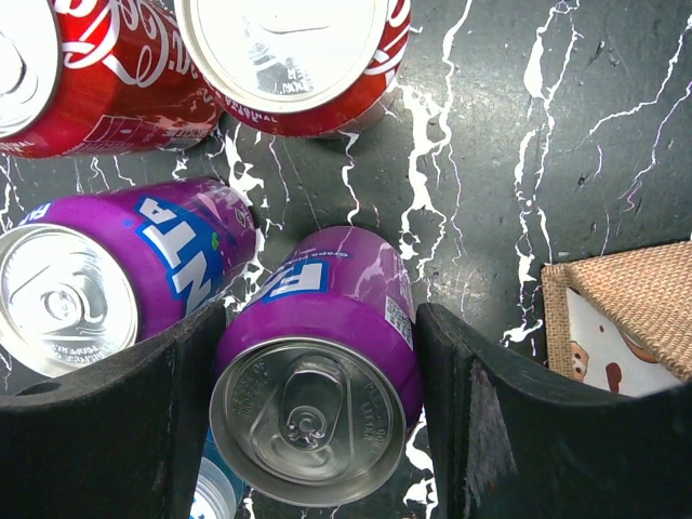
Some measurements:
The scene depth at the point at (670, 78) is 201 millimeters.
The vector from the point at (629, 389) to the upright purple Fanta soda can at (314, 399) has a length of 155 millimeters.
The picture puts the point at (288, 96) at a depth of 110 millimeters.
The distance from the camera to the upright purple Fanta soda can at (314, 399) is 111 millimeters.
The distance from the camera to the point at (650, 363) is 167 millimeters.
